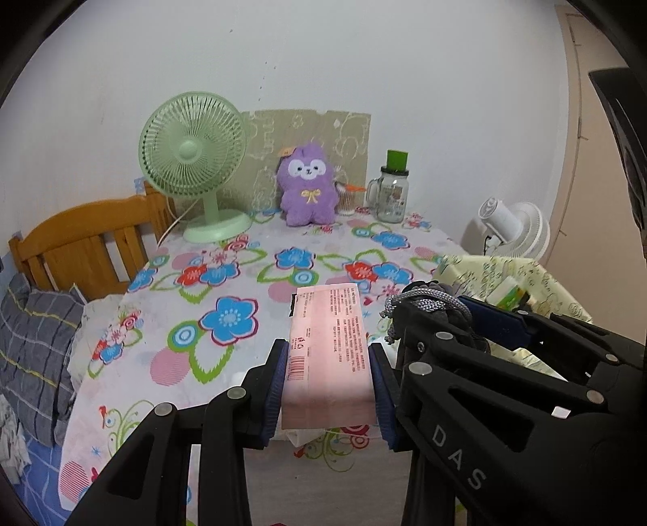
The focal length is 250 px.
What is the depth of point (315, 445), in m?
0.189
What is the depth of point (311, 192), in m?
0.551
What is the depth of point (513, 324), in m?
0.101
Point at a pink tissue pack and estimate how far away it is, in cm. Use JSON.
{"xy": [328, 382], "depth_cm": 9.9}
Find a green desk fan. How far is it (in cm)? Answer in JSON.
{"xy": [194, 139], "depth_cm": 34.1}
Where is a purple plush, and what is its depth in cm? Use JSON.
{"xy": [304, 176], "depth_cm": 54.9}
